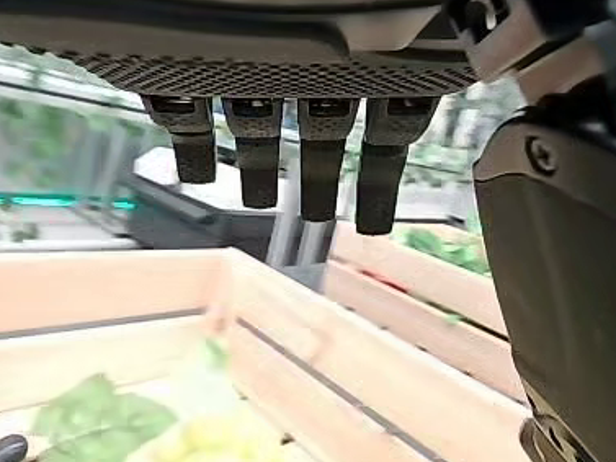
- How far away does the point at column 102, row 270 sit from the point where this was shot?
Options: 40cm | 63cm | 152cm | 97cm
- 40cm
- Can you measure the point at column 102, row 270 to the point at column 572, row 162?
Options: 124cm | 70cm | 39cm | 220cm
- 39cm
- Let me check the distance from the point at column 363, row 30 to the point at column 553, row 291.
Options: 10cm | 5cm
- 5cm
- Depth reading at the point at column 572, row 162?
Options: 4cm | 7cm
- 7cm
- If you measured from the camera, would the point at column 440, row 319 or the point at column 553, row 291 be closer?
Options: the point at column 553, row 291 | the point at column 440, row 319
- the point at column 553, row 291
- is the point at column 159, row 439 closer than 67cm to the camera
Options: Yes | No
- Yes
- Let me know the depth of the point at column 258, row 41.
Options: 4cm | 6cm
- 6cm
